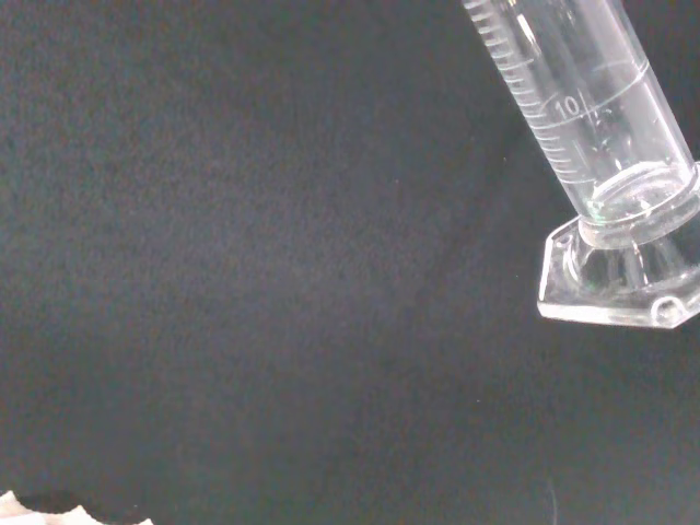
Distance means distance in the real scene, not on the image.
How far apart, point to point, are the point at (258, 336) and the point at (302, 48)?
Estimated: 0.140 meters.
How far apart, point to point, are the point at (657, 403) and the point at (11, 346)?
Estimated: 0.343 meters.
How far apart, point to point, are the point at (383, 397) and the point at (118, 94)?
Estimated: 0.198 meters.
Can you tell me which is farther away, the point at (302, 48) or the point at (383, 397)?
Farther: the point at (383, 397)
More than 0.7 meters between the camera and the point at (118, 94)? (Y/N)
N
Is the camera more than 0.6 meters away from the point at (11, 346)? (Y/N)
N
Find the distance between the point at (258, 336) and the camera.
Approximately 0.334 meters.
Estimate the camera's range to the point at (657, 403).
About 0.383 meters.
